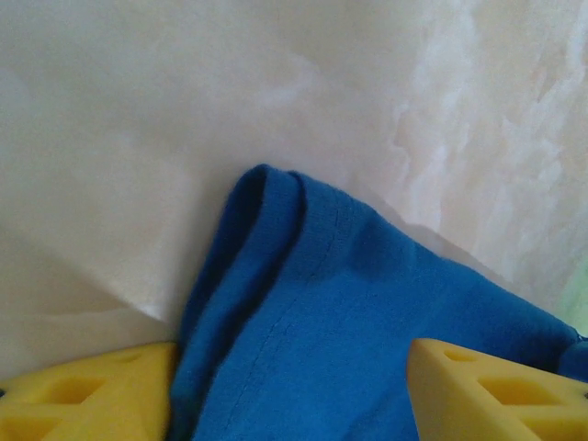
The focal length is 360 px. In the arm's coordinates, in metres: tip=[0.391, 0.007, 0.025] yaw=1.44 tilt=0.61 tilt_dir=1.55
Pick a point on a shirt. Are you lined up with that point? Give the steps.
Shirt: pixel (322, 302)
Where the gripper would land if lowered vertically: (271, 335)
Error right in the picture ~ 0.018 m
Error up in the picture ~ 0.004 m
Picture right, in the arm's axes = (cos(yaw), sin(yaw)) = (cos(1.44), sin(1.44)) = (0.130, 0.991)
Picture up, in the arm's axes = (-sin(yaw), cos(yaw)) = (-0.991, 0.130)
Move = error right * picture right + error up * picture up = 0.018 * (0.130, 0.991) + 0.004 * (-0.991, 0.130) = (-0.002, 0.018) m
Goal = tip + move = (0.391, 0.007) + (-0.002, 0.018) = (0.389, 0.025) m
Distance to move = sqrt((-0.002)**2 + 0.018**2) = 0.018 m
Lined up (within 0.02 m)? 0.018 < 0.02, so yes
